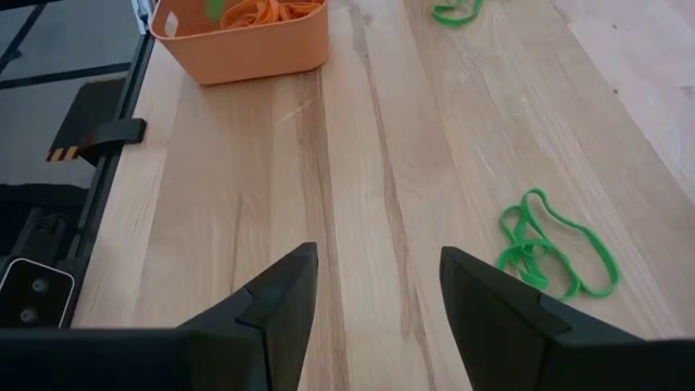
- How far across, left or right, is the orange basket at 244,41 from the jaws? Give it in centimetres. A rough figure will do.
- 10 centimetres to the left.
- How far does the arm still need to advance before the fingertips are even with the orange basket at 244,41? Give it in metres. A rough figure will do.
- Roughly 0.22 metres.
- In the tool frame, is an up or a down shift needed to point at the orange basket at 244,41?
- Up.
